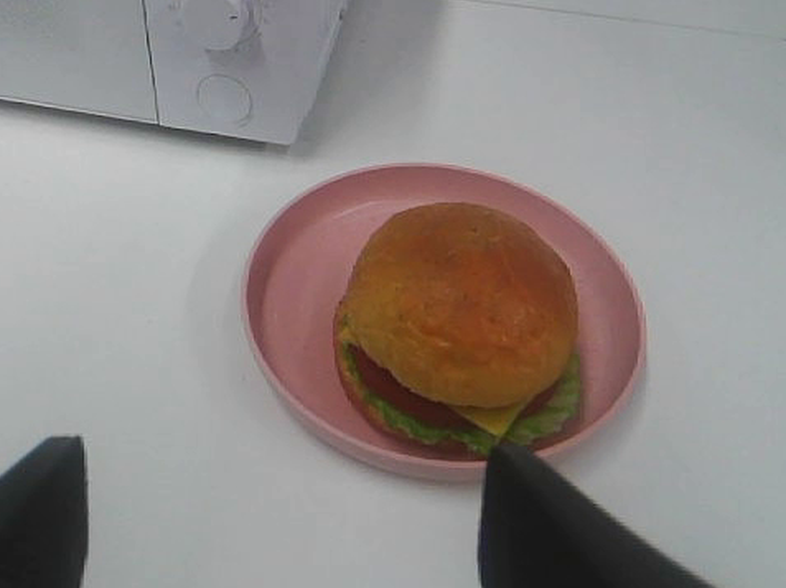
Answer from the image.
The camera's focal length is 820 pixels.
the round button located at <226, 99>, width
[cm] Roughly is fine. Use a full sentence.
Edge to edge, the round button located at <226, 99> spans 3 cm.
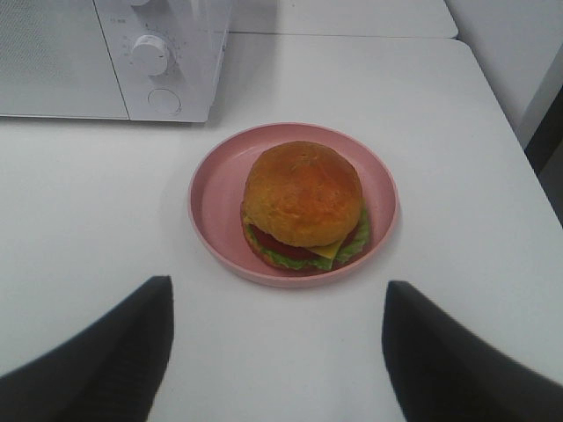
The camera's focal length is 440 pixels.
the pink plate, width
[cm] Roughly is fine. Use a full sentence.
Edge to edge, the pink plate spans 19 cm.
